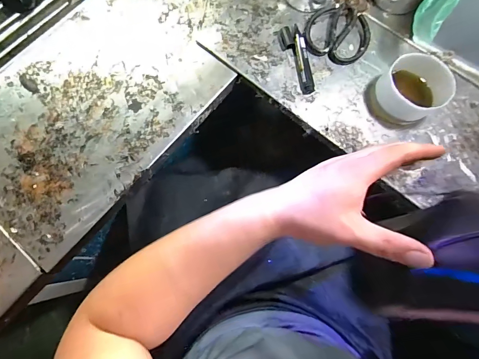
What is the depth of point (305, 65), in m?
0.513
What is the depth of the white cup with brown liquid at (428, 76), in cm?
47.5
